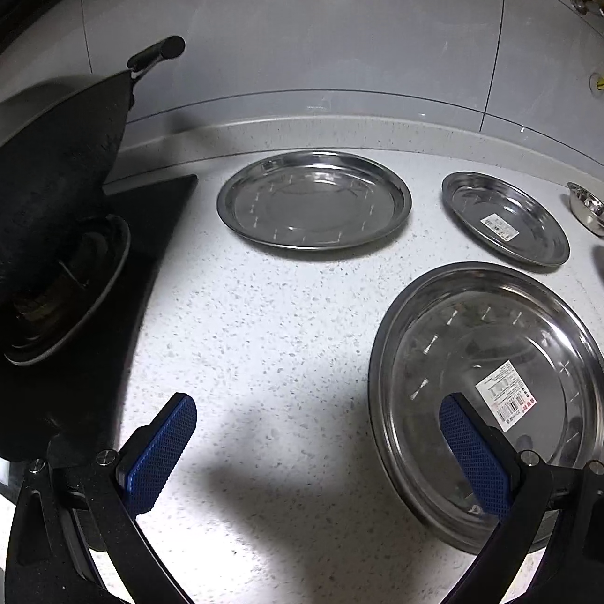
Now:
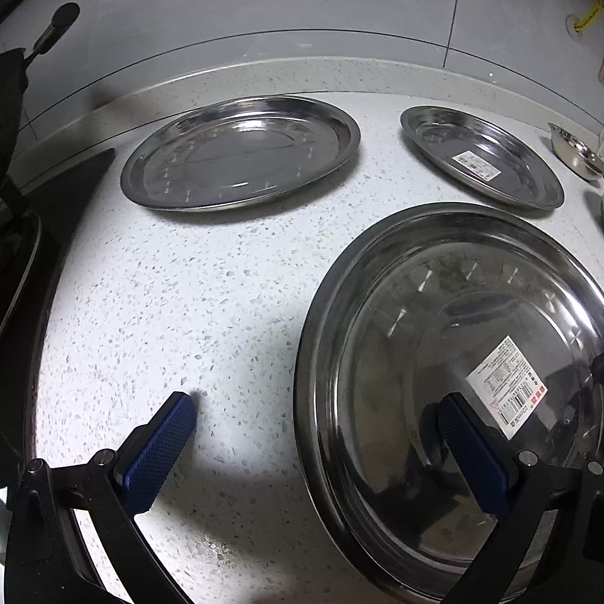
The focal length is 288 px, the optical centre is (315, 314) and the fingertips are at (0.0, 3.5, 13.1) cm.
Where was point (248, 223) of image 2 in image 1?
[327, 263]
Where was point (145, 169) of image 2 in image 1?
[235, 202]
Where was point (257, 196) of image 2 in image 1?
[333, 244]
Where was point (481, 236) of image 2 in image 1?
[496, 287]
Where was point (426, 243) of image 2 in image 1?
[455, 291]
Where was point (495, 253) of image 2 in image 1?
[505, 301]
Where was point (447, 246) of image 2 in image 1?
[470, 293]
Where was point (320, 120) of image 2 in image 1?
[379, 182]
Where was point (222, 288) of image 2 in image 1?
[310, 309]
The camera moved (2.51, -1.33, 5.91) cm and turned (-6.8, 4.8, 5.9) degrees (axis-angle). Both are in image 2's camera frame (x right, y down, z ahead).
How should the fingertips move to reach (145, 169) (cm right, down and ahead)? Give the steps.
Match in image 1: (235, 202)
Lens distortion: too large to triangulate
Depth ≈ 18.4 cm
Right of the camera ≈ -13.9 cm
Down from the camera ≈ -11.9 cm
Offset = (right, down, depth) - fingertips = (-13.9, -11.9, 18.4) - (0.0, 3.5, 13.1) = (-13.9, -15.4, 5.3) cm
Between the fingers? no
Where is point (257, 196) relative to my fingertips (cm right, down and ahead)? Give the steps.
Match in image 1: (333, 244)
Lens distortion: too large to triangulate
Depth ≈ 15.5 cm
Right of the camera ≈ -3.3 cm
Down from the camera ≈ -6.9 cm
Offset = (right, down, depth) - fingertips = (-3.3, -6.9, 15.5) - (0.0, 3.5, 13.1) = (-3.3, -10.4, 2.4) cm
Between the fingers? no
